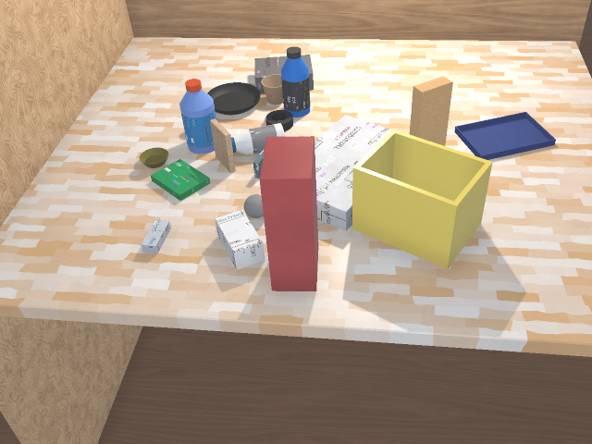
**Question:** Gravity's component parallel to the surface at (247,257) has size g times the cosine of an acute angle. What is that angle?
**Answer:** 0°.

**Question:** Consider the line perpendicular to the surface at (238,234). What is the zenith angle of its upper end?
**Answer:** 0°.

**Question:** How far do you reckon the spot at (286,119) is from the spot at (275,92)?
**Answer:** 9.1 cm.

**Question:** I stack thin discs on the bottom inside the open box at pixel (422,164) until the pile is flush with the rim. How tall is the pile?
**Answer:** 12.3 cm.

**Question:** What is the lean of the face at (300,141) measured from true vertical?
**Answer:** 90°.

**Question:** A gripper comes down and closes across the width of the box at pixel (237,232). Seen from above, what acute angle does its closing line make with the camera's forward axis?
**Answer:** 65°.

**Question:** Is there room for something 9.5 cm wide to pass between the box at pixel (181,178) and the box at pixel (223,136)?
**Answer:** No.

